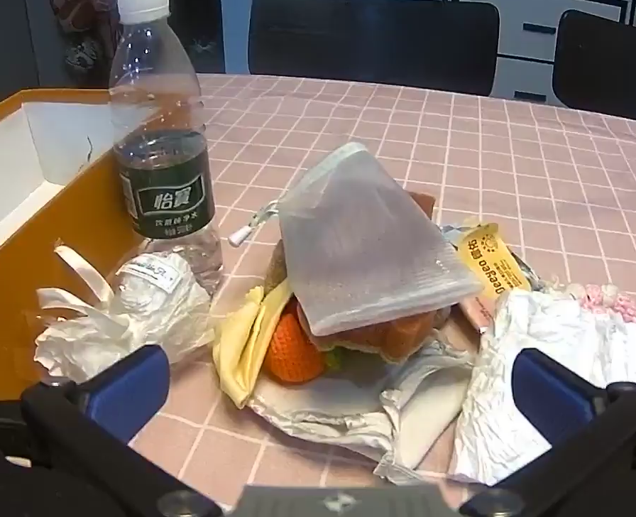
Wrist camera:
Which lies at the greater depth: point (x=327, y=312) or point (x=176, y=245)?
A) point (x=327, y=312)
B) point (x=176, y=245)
B
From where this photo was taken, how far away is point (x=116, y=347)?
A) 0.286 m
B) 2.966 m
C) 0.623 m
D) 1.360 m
A
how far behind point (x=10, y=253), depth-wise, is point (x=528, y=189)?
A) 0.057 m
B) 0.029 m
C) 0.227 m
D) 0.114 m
C
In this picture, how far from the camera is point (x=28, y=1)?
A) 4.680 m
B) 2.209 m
B
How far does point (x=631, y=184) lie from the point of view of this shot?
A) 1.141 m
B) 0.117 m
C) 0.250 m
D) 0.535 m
D
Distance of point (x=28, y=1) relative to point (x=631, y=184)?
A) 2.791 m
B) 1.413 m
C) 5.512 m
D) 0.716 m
A
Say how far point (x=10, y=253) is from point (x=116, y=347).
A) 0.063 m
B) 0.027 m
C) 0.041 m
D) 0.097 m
D
